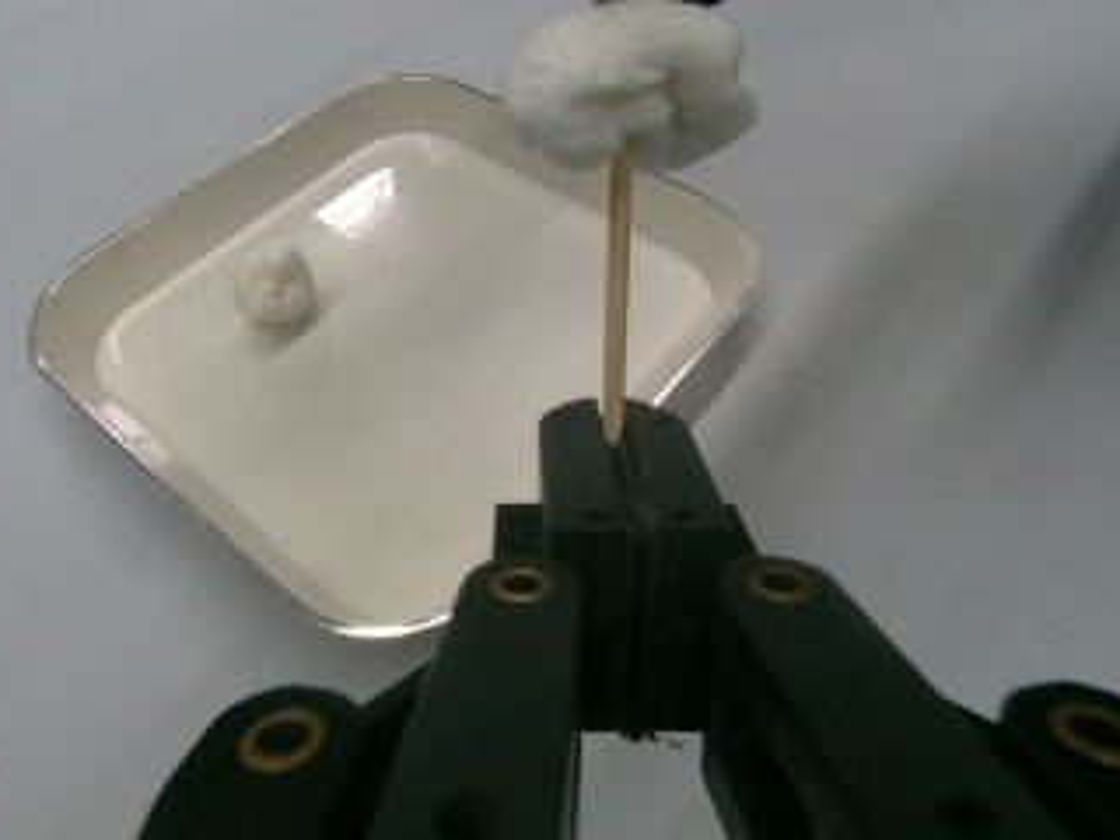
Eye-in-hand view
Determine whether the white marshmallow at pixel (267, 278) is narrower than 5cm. yes
